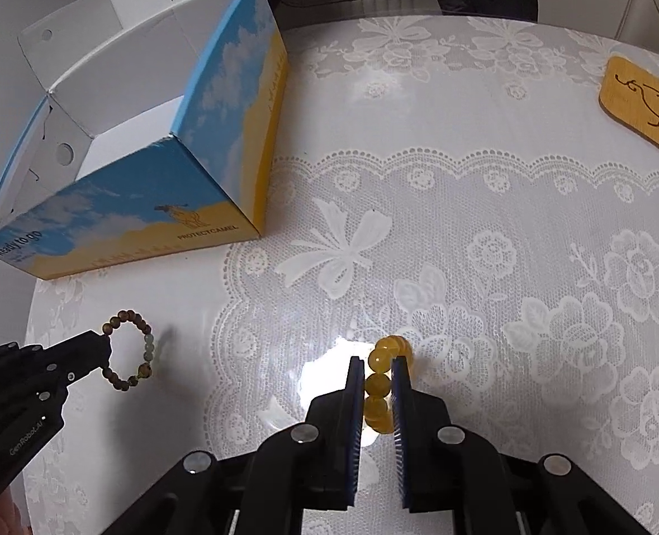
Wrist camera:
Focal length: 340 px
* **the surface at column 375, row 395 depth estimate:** 12.4 centimeters
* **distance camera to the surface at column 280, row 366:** 21.8 centimeters
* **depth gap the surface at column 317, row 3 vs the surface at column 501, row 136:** 18.3 centimeters
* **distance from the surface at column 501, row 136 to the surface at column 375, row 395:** 22.8 centimeters
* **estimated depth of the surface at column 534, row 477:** 5.3 centimeters
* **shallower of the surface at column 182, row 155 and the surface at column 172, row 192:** the surface at column 182, row 155
